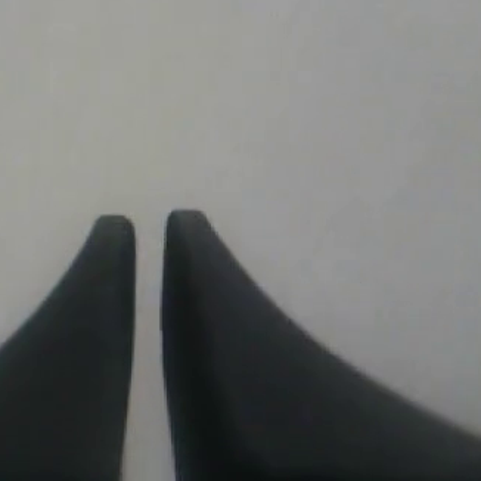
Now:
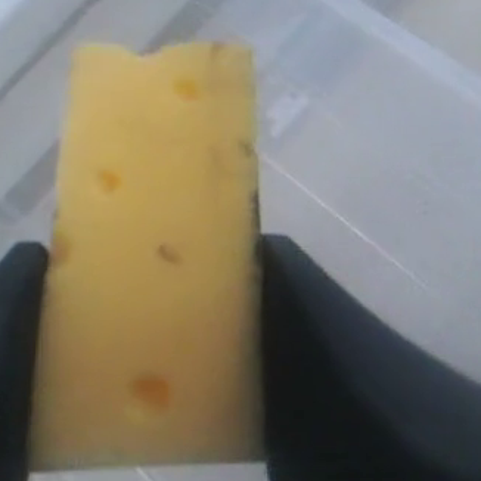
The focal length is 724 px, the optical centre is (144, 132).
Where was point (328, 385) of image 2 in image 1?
on the gripper
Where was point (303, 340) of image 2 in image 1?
on the gripper
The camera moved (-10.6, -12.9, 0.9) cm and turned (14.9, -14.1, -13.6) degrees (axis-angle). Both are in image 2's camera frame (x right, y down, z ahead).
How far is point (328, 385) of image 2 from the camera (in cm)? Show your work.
Match in image 1: it moves with the camera, so can't triangulate
Estimated depth ≈ 8.5 cm
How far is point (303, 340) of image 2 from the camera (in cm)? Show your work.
Match in image 1: it moves with the camera, so can't triangulate
Estimated depth ≈ 9.4 cm
